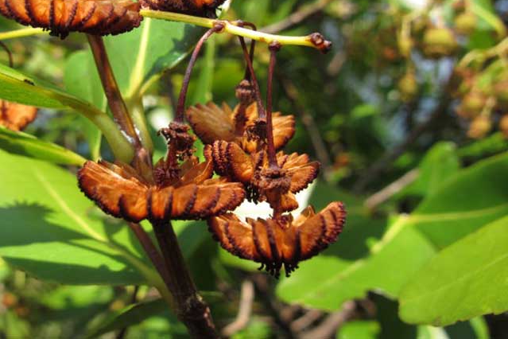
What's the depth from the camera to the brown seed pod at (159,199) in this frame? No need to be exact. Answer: 12 cm, roughly.
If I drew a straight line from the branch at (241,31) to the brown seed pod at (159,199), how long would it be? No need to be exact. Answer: My estimate is 2 cm.
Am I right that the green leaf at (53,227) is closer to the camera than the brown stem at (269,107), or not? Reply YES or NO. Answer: NO
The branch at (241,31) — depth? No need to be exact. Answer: Somewhere near 13 cm.
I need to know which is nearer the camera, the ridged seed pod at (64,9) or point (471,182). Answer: Going with the ridged seed pod at (64,9).
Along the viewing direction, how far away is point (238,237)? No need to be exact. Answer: 12 cm, roughly.
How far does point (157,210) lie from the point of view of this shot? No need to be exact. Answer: Roughly 12 cm from the viewpoint.
